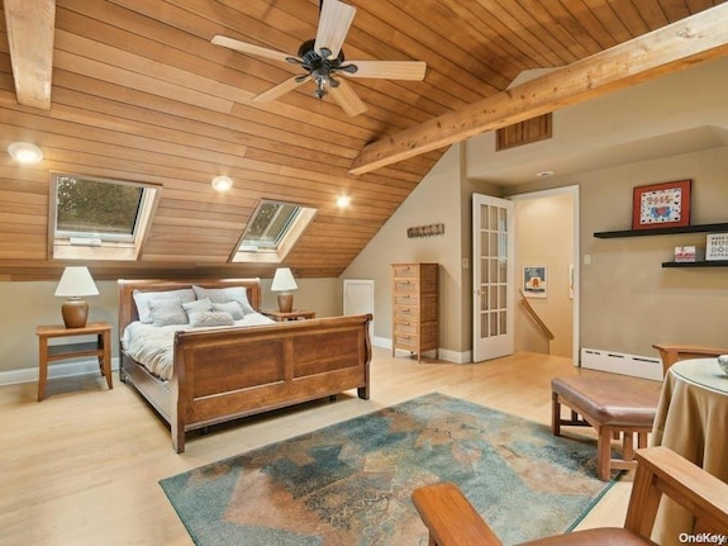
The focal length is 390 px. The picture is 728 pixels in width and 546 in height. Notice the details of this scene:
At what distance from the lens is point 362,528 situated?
1798mm

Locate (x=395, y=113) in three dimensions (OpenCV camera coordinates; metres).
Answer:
(0.33, -1.68, 4.07)

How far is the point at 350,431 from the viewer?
9.37ft

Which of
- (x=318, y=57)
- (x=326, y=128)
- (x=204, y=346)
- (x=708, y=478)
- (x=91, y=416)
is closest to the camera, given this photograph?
(x=708, y=478)

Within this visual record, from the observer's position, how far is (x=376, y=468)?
7.69 ft

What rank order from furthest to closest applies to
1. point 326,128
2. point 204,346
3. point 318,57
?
point 326,128 → point 204,346 → point 318,57

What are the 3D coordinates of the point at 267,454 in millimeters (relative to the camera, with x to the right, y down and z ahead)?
(-629, 1180, 2512)

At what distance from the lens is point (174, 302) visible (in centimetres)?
438

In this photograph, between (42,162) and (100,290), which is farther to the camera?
(100,290)

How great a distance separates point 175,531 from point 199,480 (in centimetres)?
42

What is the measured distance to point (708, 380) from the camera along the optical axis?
1.44m

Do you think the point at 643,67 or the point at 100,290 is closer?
the point at 643,67

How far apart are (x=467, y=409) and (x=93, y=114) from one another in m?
3.80

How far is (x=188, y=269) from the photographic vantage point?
5.09 m

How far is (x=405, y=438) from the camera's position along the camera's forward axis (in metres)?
2.73

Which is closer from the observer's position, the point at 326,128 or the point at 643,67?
the point at 643,67

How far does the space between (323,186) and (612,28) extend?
10.4ft

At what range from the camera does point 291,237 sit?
553 centimetres

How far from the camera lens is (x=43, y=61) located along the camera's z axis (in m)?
2.27

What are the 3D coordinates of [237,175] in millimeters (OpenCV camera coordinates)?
(-1329, -1022, 4030)

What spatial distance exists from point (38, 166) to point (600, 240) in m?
5.71

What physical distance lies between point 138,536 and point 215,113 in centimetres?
302

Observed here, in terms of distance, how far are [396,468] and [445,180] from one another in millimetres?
3719
